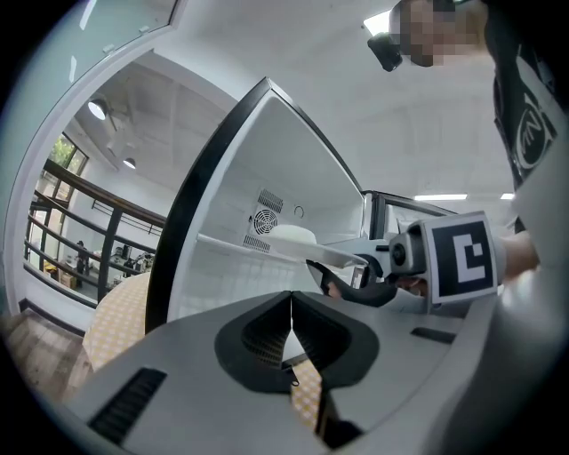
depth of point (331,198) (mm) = 415
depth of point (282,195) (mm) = 429
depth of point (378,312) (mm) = 63
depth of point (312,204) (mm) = 479
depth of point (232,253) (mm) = 332
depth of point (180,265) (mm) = 100
